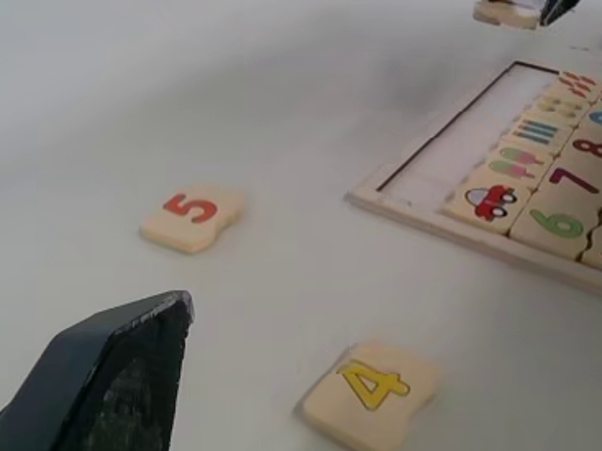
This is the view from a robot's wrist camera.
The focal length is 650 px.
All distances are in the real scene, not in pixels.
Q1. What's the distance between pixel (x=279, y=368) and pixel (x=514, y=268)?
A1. 0.096 metres

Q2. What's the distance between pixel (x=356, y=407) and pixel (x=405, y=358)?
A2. 0.024 metres

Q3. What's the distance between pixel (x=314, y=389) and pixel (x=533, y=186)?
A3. 0.142 metres

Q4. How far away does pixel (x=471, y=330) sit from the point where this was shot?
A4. 0.201 metres

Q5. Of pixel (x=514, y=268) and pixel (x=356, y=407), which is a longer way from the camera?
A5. pixel (x=514, y=268)

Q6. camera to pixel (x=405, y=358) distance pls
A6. 0.189 metres

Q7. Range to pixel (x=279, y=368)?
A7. 0.187 metres

